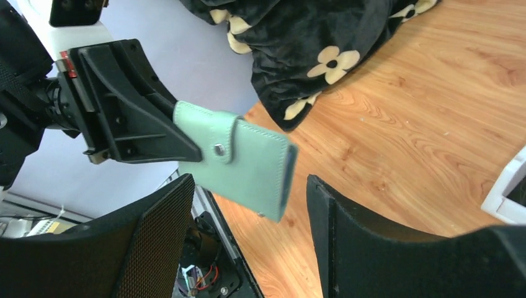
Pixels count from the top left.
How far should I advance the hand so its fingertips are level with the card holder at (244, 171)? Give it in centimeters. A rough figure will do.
It's 4 centimeters.

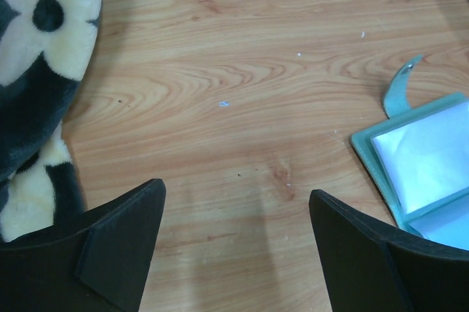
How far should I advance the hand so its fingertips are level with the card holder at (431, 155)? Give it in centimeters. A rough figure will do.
It's 5 centimeters.

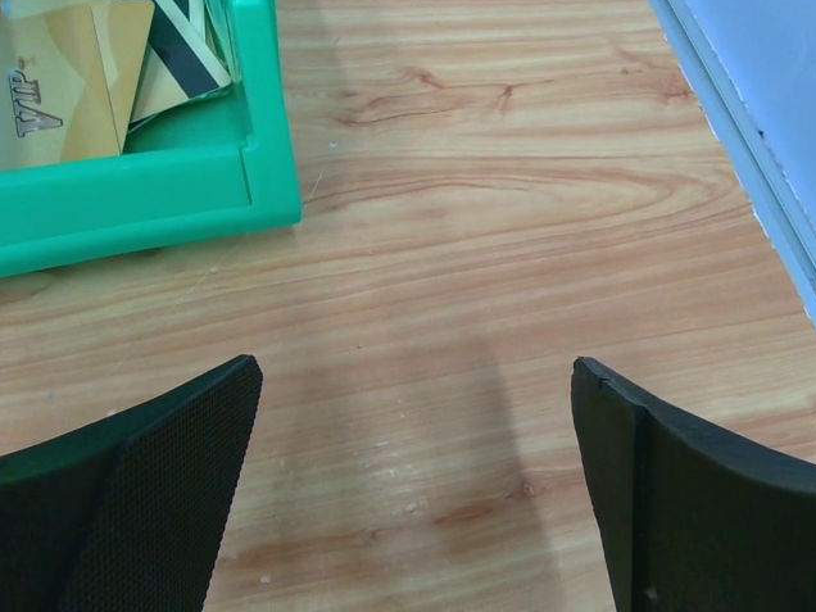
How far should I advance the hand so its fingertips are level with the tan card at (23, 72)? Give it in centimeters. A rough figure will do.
It's 11 centimeters.

